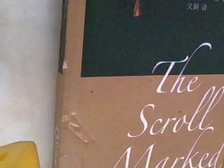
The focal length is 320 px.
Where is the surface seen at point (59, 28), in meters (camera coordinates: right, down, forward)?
(-0.020, -0.022, 0.124)

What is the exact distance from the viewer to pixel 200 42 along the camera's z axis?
137 mm

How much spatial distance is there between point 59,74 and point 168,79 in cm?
4.5

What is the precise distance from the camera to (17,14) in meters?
0.116

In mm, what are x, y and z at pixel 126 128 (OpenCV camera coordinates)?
(6, 17, 131)

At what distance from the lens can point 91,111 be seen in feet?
0.403

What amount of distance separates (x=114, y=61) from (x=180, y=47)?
0.031 meters

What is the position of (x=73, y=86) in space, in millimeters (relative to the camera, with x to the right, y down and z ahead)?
(-14, 1, 118)

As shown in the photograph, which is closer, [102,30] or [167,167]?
[102,30]

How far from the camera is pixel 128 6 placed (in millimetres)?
120

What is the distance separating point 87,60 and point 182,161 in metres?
0.064

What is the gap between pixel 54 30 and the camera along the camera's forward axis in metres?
0.123

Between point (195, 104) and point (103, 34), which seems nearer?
point (103, 34)

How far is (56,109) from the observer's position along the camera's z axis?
4.86 inches

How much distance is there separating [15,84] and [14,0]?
0.031 meters

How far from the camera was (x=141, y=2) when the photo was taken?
0.399 ft

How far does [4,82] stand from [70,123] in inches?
1.11

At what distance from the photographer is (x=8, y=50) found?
118 mm

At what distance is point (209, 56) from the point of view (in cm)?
14.1

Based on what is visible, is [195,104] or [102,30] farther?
[195,104]

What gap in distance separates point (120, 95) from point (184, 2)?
0.153ft
